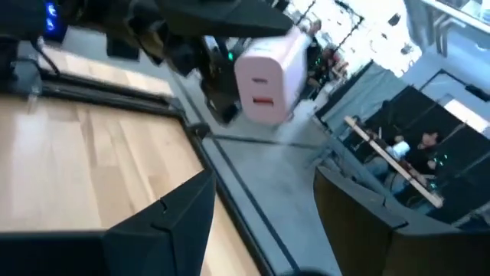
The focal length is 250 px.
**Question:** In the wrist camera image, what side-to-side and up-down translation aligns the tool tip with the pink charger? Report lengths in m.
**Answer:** Getting the TCP in line with the pink charger takes 0.003 m right and 0.045 m up.

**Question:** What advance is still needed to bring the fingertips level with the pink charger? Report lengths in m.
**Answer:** Depth-wise, along the approach, the pink charger lies in front of the fingers by 0.036 m.

